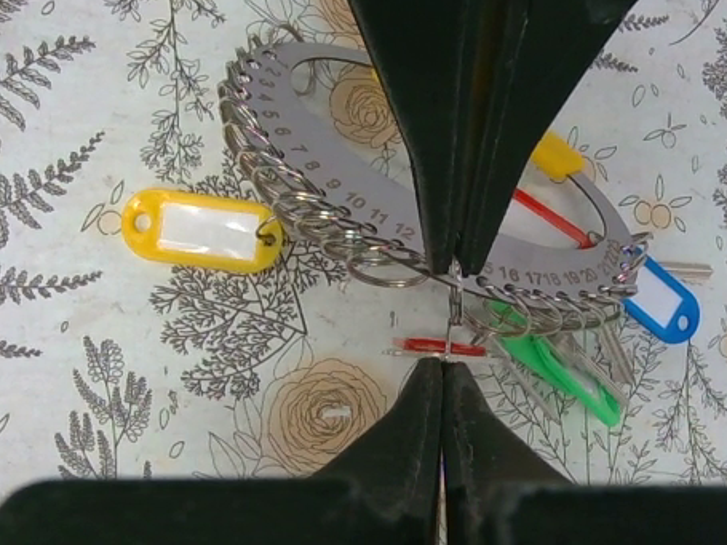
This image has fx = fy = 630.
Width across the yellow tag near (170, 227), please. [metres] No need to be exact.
0.02

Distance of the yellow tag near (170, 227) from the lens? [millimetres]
186

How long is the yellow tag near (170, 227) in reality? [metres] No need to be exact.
0.05

